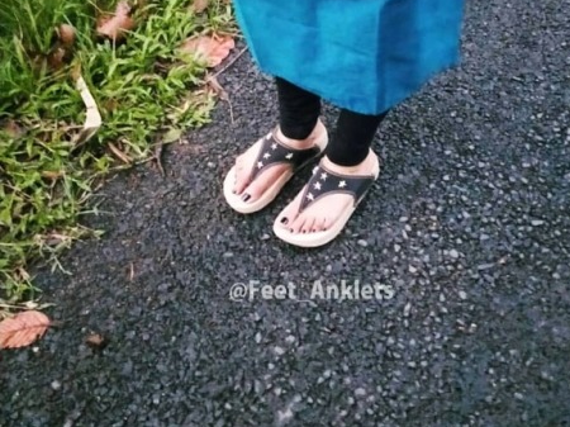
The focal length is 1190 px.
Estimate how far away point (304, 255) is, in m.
2.104
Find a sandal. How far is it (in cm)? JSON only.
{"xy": [319, 190], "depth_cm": 211.8}
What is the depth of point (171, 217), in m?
2.163
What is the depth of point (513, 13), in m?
2.526
